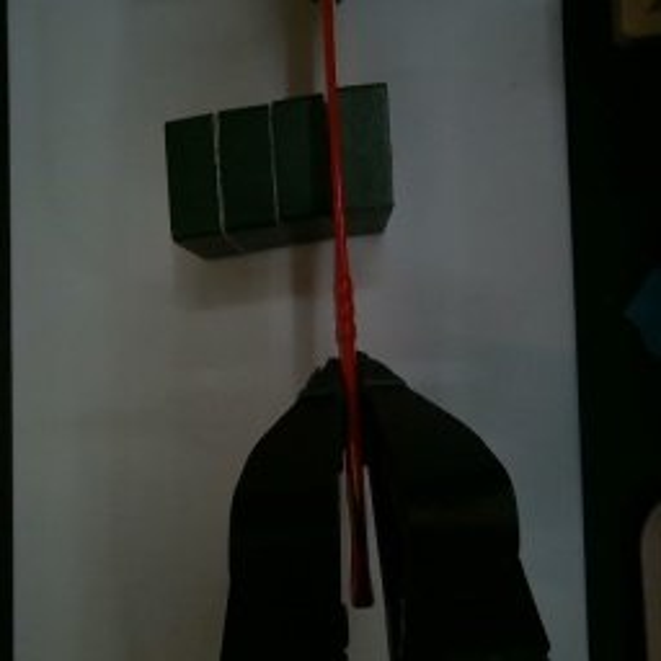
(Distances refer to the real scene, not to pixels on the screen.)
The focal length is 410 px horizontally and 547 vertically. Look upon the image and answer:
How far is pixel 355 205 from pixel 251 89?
8.6cm

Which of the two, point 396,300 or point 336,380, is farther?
point 396,300

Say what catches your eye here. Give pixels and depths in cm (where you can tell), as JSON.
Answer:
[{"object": "dark sushi roll", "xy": [246, 169], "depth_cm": 15.9}, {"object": "red knife", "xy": [339, 233]}, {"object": "white cutting board", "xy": [156, 388], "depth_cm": 19.7}]

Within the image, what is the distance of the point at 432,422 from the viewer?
0.09m

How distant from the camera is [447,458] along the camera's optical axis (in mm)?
79

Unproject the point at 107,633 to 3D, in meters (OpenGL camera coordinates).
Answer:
(-0.110, -0.111, -0.195)

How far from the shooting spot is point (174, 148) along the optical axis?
6.34 inches

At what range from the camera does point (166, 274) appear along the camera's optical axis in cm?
19.8

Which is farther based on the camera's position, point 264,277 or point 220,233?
point 264,277

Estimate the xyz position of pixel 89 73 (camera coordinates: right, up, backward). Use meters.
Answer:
(-0.124, 0.099, -0.204)

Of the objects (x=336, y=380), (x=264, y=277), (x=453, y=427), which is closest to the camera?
(x=453, y=427)

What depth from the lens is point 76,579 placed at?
197 mm

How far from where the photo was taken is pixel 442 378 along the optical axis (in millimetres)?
189

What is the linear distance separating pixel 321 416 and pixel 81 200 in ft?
0.57

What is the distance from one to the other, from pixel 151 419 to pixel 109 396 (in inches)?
0.90

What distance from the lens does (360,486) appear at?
10.6 cm

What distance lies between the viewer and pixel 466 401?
188 mm

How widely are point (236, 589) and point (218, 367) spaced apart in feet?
0.44
